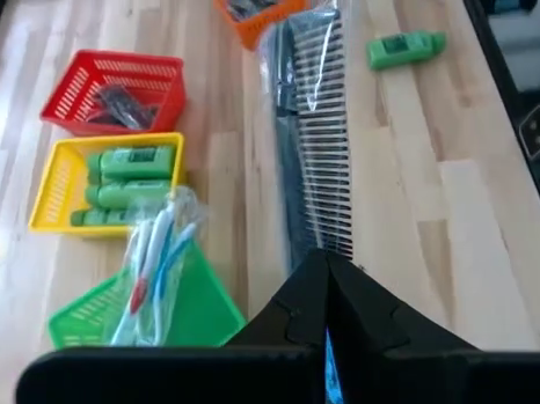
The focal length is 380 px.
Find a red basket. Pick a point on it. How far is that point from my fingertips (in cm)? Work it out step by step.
Where the fingertips would meet: pixel (324, 277), depth ≈ 11.0 cm
Red basket: pixel (150, 74), depth ≈ 51.1 cm
Ahead = object depth - fingertip depth = 51.1 - 11.0 = 40.1 cm
Right of the fingertips ≈ -20.1 cm
Down from the fingertips ≈ -20.7 cm
Total distance = sqrt(ahead^2 + right^2 + down^2) = sqrt(40.1^2 + (-20.1)^2 + (-20.7)^2) = 49.4 cm
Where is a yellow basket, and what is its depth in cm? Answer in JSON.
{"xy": [59, 202], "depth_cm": 45.3}
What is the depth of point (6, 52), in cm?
62.7
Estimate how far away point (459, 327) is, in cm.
37.5
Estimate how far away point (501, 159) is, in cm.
46.0
